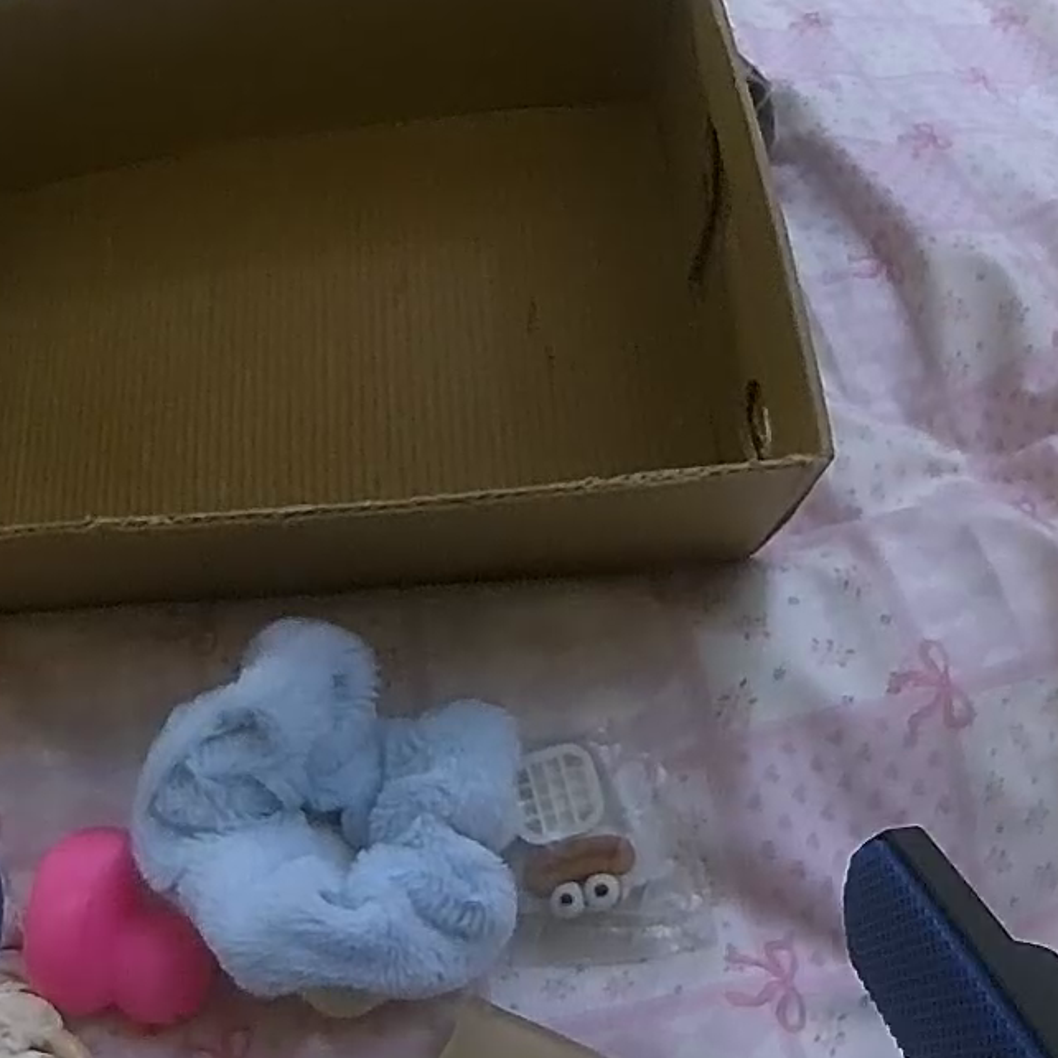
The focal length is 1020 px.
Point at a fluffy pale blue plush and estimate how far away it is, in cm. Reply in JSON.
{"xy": [332, 846], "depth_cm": 21.5}
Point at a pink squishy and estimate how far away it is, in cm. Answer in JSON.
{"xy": [102, 943], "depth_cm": 21.1}
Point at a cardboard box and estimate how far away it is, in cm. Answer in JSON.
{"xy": [332, 251], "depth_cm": 33.9}
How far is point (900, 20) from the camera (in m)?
0.453
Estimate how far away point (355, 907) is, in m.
0.190
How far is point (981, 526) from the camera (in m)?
0.257
